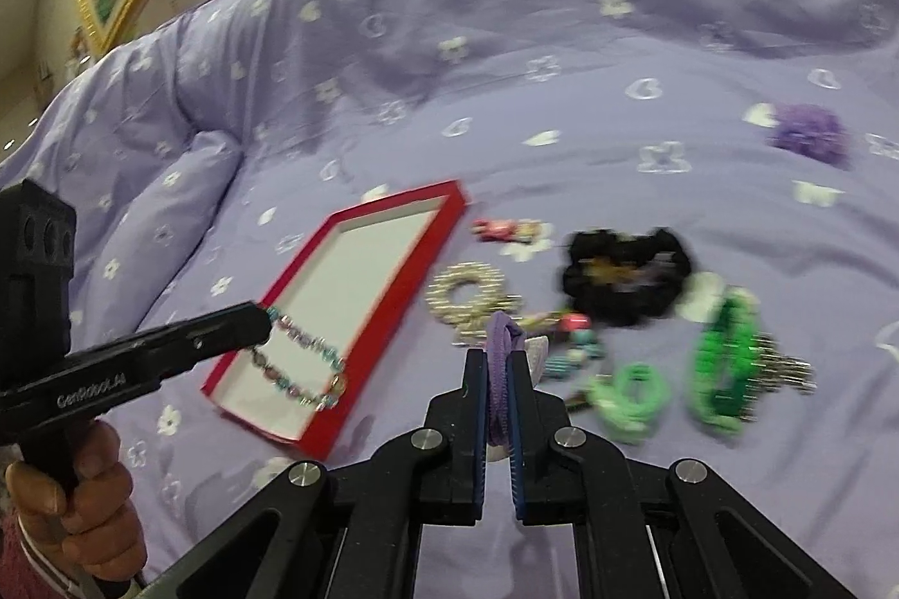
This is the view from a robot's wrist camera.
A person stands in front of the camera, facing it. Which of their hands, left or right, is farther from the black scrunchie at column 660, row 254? right
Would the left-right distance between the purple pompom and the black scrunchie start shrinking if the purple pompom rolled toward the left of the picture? yes
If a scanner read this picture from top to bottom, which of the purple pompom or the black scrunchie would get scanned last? the black scrunchie
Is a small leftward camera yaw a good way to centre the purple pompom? no
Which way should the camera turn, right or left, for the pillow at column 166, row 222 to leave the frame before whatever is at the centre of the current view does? right
